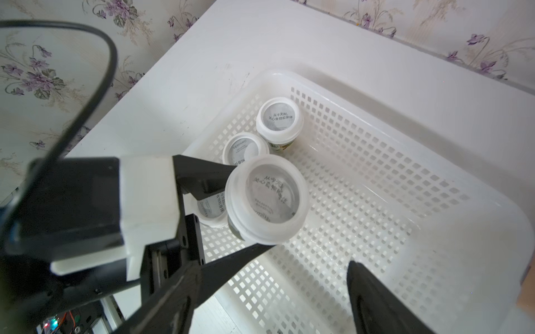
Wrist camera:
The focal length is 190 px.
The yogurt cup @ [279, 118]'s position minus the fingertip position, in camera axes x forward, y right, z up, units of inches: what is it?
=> (7.5, 0.6, 4.6)
